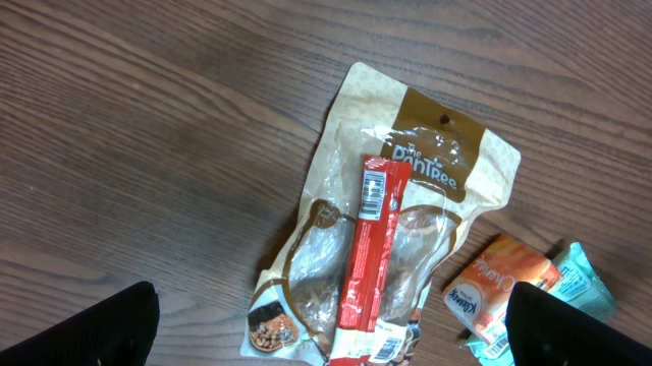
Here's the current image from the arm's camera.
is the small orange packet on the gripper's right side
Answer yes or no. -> yes
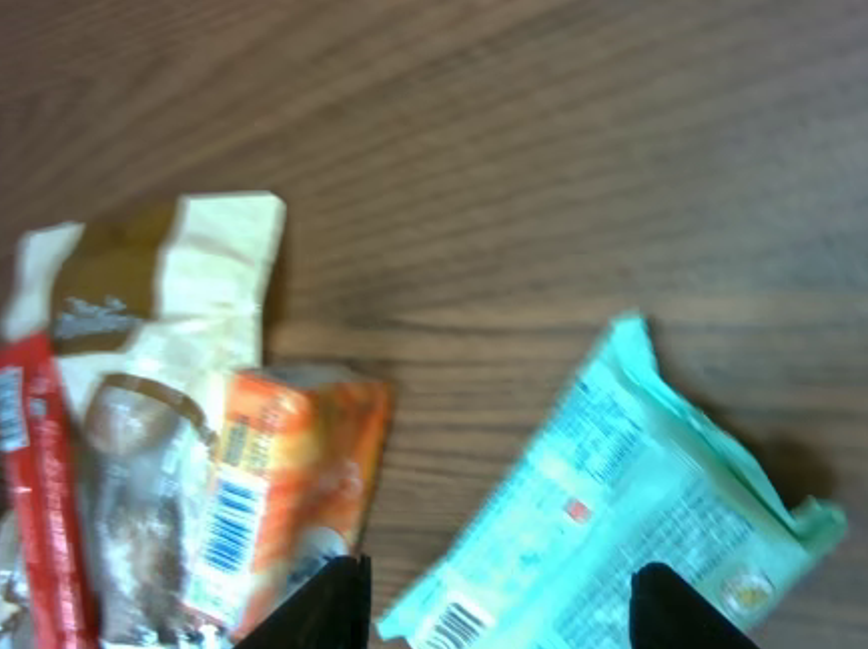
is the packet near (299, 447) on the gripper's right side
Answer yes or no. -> no
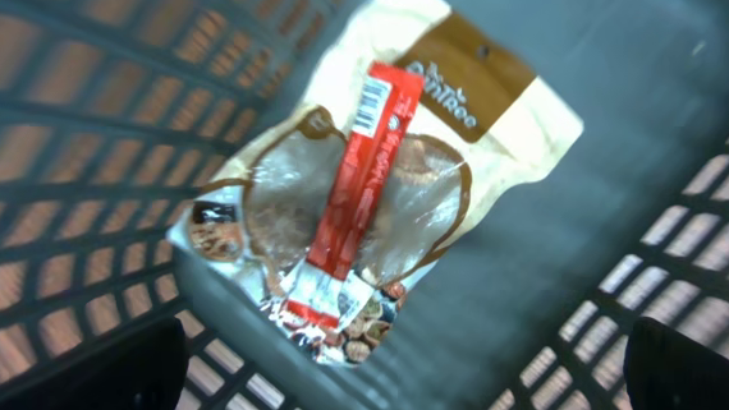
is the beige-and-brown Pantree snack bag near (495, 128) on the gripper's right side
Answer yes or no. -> yes
